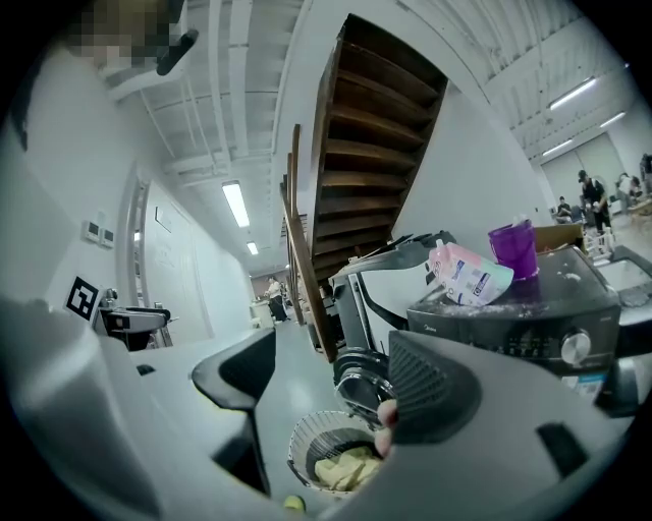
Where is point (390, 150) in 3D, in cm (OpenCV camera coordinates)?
(57.0, -107.1, 131.5)

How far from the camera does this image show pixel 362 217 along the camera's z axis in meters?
1.837

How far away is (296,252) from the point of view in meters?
1.724

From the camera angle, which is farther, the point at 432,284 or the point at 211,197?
the point at 211,197

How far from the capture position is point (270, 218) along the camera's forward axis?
308.1 centimetres

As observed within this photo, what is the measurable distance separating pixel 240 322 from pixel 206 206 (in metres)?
2.248

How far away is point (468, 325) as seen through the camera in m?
0.283

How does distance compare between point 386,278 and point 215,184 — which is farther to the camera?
point 215,184

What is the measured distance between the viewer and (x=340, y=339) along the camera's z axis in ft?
5.992

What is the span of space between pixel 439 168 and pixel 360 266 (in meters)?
1.433

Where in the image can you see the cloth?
(346, 469)

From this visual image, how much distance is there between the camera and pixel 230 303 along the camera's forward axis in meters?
2.460

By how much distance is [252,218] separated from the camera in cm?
286.5

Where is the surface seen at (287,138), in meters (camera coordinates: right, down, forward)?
(-0.427, -1.088, 1.187)

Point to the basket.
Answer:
(303, 440)

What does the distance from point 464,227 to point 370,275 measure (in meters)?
1.275

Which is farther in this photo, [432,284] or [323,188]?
[323,188]

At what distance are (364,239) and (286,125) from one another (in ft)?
5.164

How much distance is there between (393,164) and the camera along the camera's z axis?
1389 millimetres
